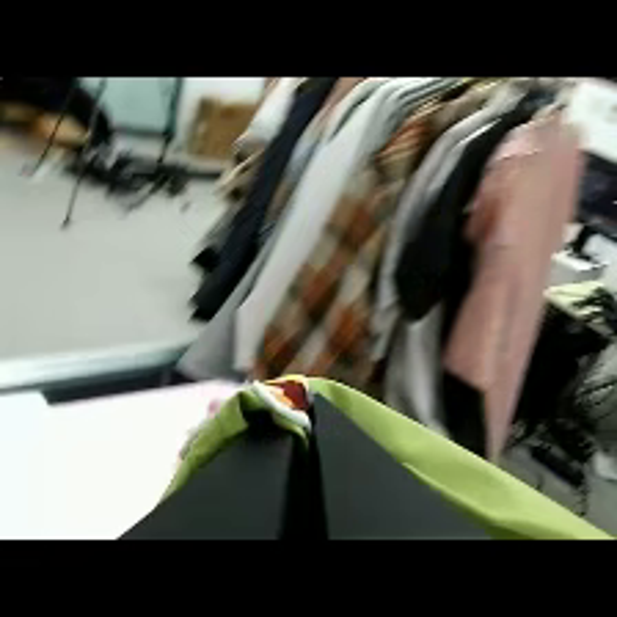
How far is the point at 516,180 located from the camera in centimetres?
100.1

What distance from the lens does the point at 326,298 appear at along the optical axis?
1.117 meters

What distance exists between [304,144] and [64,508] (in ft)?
2.326

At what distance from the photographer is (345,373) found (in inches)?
45.18

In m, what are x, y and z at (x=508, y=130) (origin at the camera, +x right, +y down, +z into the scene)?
(0.340, -0.291, 1.019)

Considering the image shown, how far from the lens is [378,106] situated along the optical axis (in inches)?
40.08

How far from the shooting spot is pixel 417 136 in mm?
1009

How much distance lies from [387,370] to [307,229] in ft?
0.958

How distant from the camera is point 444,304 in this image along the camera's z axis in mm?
1137

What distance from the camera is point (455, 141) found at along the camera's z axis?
100.0 centimetres

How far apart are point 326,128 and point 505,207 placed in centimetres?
32.2

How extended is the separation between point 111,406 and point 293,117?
0.597 meters

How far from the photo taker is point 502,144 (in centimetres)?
101.2

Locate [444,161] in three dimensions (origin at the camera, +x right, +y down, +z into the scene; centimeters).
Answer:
(23.8, -23.9, 100.0)

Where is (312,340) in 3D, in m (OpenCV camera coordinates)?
(0.043, 0.036, 1.143)

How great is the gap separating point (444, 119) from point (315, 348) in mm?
426

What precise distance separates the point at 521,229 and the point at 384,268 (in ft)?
0.757

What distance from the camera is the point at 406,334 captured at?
3.697 ft
